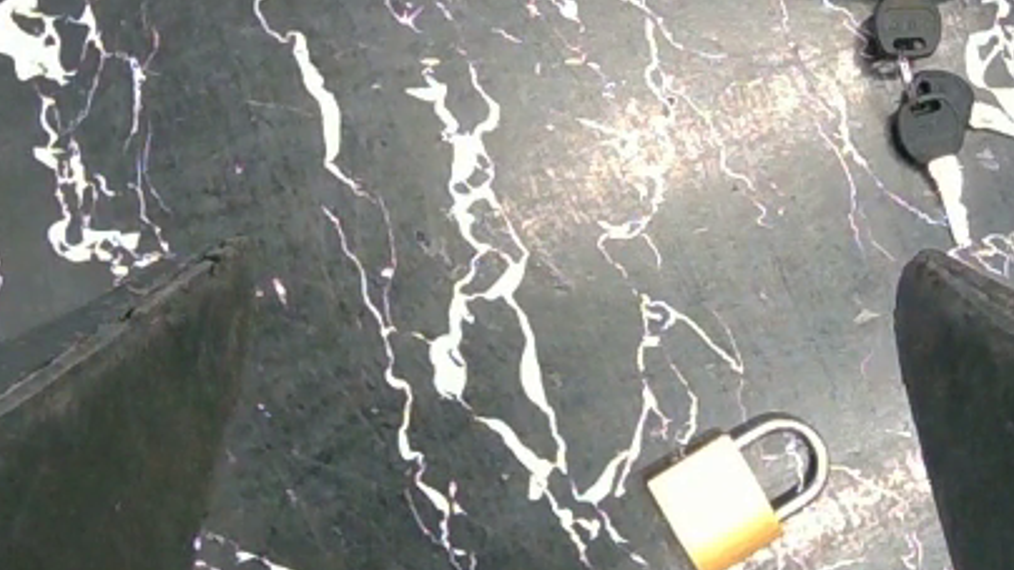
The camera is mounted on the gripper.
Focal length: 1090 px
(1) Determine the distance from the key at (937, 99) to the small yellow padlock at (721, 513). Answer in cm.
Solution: 15.7cm
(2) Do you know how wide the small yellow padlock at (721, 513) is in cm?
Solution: 3.7cm
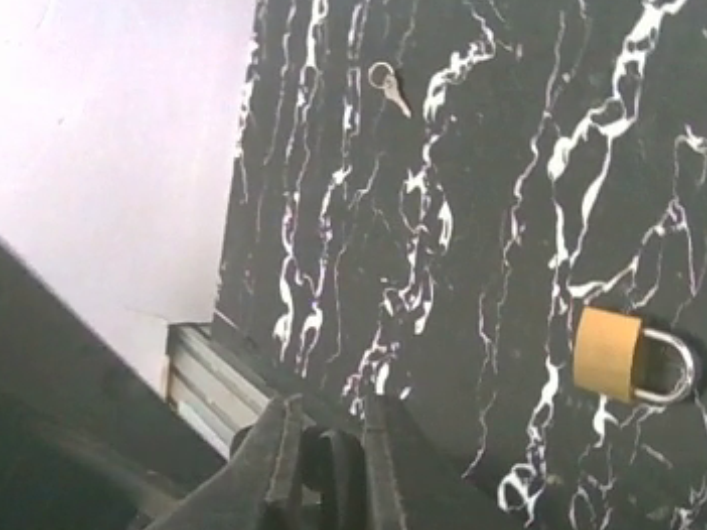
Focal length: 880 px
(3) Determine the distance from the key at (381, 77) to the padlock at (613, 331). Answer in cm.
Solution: 24.2cm
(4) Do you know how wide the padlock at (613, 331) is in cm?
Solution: 3.3cm
